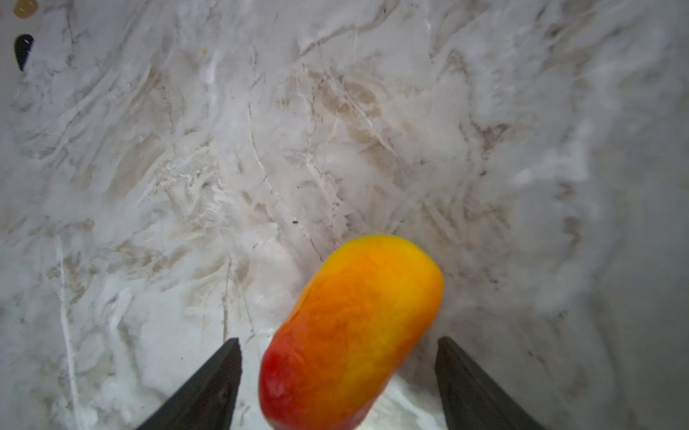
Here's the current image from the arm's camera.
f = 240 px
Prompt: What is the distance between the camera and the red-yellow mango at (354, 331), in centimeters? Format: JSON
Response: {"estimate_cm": 7.6}

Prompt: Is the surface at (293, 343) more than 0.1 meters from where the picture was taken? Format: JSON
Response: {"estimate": false}

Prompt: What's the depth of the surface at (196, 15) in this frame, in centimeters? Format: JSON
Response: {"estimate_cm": 17.5}

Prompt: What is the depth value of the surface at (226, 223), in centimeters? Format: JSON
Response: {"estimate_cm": 14.5}

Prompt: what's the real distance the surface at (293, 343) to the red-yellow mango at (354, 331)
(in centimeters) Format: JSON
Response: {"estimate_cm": 2.2}

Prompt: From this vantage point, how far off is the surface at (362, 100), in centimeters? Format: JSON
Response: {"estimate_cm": 12.6}

